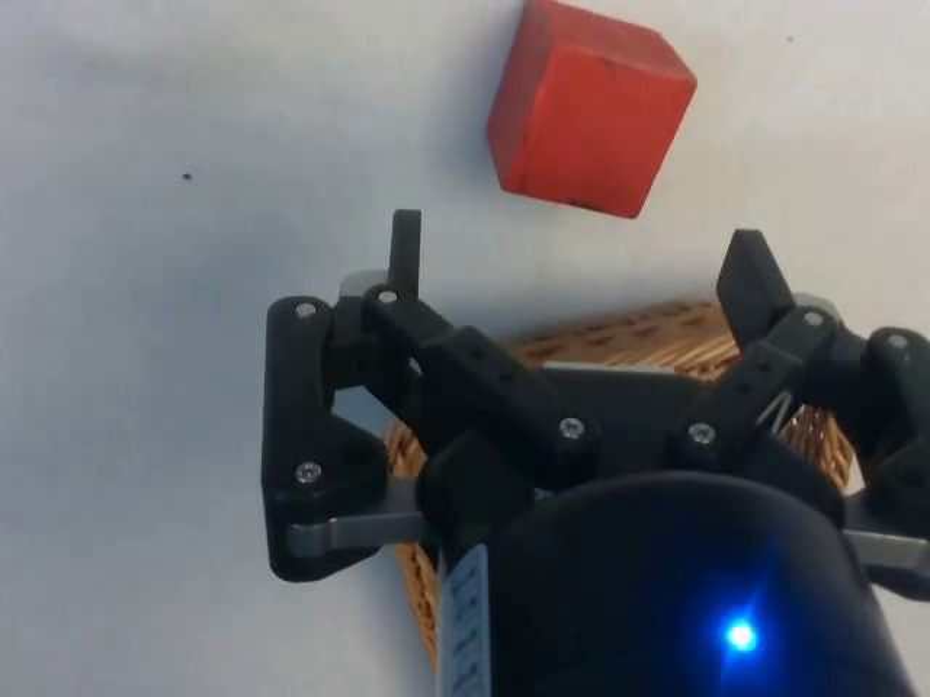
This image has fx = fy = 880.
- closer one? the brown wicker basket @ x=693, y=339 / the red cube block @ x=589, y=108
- the red cube block
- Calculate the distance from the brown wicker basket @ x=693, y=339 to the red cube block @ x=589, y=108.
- 101 millimetres
